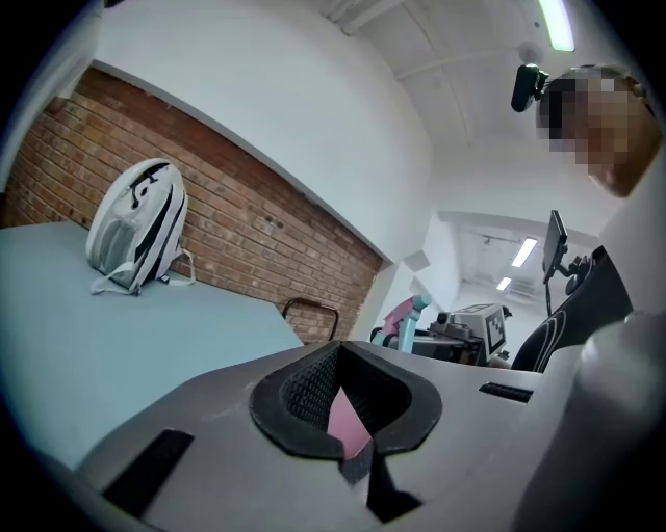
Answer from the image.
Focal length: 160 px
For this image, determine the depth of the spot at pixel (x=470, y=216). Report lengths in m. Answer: About 1.259 m.
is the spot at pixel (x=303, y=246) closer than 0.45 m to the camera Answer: No.
